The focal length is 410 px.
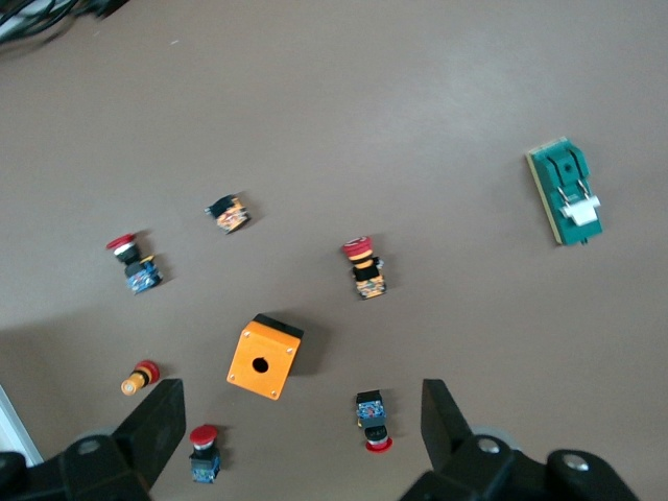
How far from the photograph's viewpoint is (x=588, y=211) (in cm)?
46.1

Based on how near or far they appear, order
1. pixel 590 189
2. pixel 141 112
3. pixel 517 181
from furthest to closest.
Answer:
pixel 141 112, pixel 517 181, pixel 590 189

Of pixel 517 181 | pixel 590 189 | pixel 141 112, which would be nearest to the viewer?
pixel 590 189

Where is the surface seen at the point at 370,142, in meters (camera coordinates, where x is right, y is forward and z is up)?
(0.042, 0.508, 0.141)

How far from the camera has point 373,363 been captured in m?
0.563

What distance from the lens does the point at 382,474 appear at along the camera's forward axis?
0.594 metres

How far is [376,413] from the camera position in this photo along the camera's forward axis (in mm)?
548

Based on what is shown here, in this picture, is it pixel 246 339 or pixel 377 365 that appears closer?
pixel 246 339

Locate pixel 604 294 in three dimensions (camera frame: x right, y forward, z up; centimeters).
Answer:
(34.2, 51.2, -5.1)

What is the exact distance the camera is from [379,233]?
52.8cm

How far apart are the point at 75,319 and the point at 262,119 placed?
16.12 inches

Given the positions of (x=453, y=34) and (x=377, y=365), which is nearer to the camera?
(x=453, y=34)

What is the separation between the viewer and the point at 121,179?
21.71 inches

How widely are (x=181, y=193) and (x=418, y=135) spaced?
1.055ft

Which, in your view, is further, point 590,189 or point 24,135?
point 24,135

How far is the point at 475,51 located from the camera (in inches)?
18.75

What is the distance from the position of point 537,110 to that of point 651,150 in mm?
143

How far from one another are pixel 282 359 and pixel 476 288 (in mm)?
267

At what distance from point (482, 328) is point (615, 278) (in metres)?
0.175

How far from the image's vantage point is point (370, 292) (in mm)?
518

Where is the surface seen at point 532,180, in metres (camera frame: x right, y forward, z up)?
(0.241, 0.496, 0.092)

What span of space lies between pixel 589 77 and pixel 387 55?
0.776ft

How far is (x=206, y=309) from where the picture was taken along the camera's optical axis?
1.884 feet
